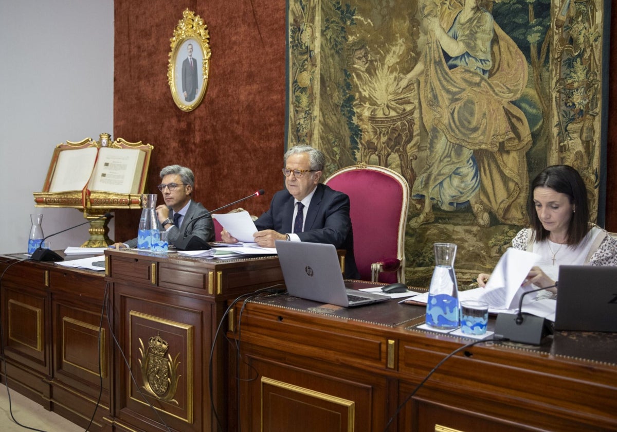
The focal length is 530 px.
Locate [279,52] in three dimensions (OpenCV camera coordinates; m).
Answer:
(-0.22, -1.25, 4.02)

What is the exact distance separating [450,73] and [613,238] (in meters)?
1.43

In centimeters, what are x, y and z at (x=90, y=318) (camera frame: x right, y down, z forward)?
(-105, 49, 256)

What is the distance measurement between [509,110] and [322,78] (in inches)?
51.6

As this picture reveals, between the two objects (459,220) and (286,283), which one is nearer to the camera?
(286,283)

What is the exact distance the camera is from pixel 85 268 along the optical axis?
2689 millimetres

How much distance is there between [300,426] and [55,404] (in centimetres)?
180

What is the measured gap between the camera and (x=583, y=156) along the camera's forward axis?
105 inches

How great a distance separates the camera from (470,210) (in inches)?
122

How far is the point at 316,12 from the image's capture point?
145 inches

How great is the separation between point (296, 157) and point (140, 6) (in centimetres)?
332

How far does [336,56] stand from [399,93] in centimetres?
58

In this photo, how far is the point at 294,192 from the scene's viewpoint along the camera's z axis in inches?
113

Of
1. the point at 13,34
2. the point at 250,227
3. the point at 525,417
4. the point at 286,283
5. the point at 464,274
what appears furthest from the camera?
the point at 13,34

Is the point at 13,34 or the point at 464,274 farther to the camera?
the point at 13,34

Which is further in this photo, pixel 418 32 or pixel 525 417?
pixel 418 32

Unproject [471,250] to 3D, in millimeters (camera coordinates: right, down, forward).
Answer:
(951, 200, 3090)

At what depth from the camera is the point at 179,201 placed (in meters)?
3.35

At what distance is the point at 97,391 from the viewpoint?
2508 mm

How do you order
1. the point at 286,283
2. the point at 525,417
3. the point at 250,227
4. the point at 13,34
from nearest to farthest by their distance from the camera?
1. the point at 525,417
2. the point at 286,283
3. the point at 250,227
4. the point at 13,34

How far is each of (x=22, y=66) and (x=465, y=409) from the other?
4897 mm

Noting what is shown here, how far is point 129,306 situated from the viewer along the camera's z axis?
2.24 metres

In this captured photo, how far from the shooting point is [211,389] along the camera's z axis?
1864 millimetres
